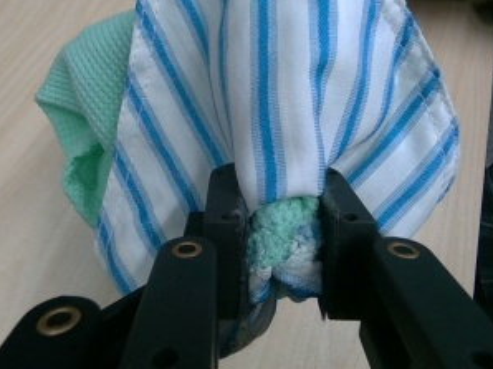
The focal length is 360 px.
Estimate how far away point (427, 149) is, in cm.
10.5
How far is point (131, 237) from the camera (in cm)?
11.3
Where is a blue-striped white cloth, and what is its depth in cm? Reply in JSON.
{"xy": [287, 85], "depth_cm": 8.7}
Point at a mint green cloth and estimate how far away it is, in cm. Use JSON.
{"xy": [93, 98], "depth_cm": 13.3}
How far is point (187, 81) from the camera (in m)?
0.113
